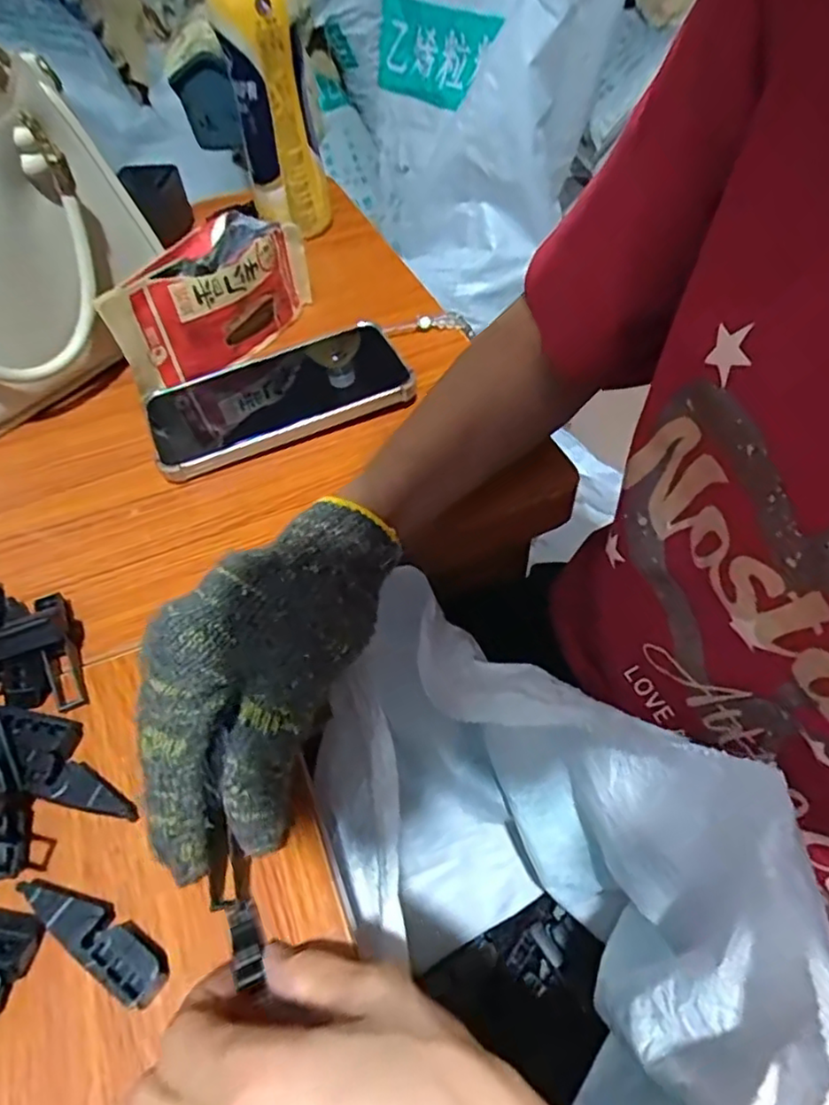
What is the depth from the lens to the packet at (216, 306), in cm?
44.4
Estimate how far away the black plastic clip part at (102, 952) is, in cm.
23.6
